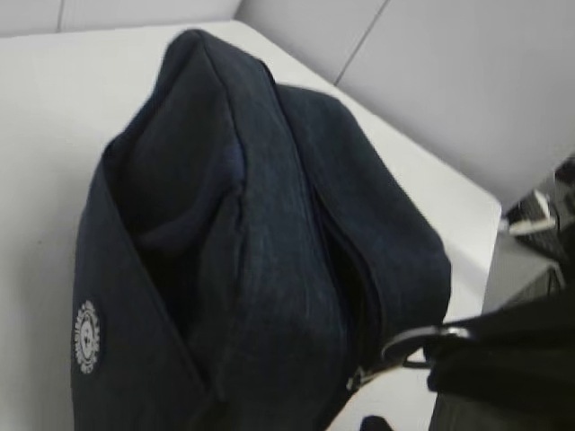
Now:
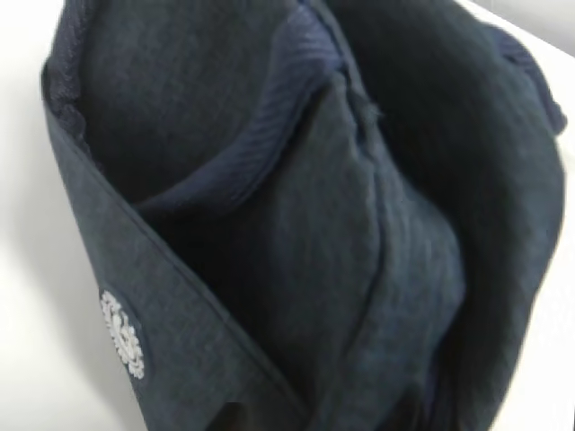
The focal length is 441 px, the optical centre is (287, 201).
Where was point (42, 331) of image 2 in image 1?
out of view
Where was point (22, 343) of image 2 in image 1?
out of view
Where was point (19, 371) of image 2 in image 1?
out of view
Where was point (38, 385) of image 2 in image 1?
out of view
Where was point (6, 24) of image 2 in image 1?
out of view
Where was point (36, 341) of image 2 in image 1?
out of view
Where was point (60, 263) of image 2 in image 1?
[11, 290]
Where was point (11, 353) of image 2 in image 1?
out of view
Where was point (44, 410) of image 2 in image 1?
out of view
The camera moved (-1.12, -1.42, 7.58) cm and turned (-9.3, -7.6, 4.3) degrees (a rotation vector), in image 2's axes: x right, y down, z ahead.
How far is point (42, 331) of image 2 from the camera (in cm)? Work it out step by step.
In image 1: out of view, so can't triangulate
Depth ≈ 23.6 cm
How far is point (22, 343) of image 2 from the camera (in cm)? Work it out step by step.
In image 1: out of view, so can't triangulate
Depth ≈ 23.0 cm
